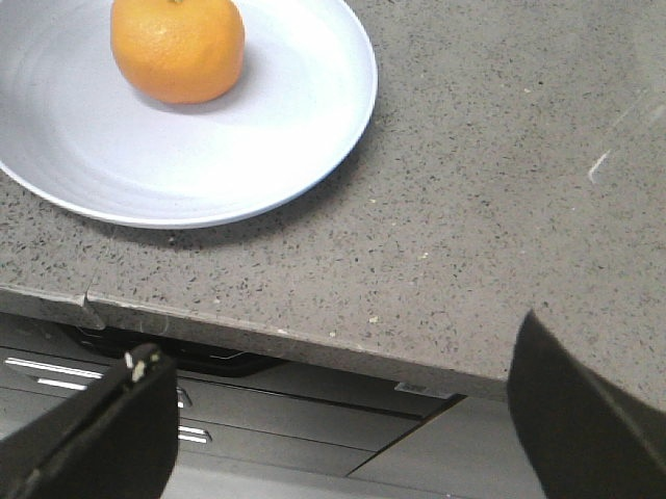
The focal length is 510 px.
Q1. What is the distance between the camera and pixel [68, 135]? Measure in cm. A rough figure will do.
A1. 29 cm

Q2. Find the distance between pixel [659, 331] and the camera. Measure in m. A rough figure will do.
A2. 0.28 m

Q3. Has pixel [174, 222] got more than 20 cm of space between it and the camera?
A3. yep

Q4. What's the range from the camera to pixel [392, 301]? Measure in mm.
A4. 266 mm

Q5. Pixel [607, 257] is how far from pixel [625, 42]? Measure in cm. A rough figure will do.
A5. 20 cm

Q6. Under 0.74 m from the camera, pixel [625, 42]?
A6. yep

